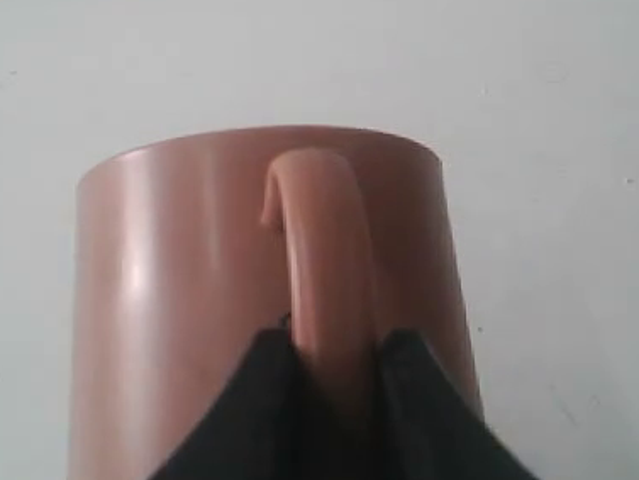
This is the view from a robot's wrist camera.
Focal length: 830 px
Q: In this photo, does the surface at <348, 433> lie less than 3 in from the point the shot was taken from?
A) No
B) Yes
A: A) No
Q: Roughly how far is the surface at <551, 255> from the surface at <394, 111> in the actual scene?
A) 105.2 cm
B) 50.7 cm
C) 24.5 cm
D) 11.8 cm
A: D) 11.8 cm
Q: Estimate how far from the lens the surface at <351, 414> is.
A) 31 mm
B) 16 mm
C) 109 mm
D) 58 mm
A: C) 109 mm
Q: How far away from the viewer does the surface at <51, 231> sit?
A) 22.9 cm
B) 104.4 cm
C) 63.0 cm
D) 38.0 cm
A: D) 38.0 cm
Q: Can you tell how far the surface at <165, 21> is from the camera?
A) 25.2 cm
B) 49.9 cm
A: B) 49.9 cm
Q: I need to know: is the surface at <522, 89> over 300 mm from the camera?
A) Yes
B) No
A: A) Yes
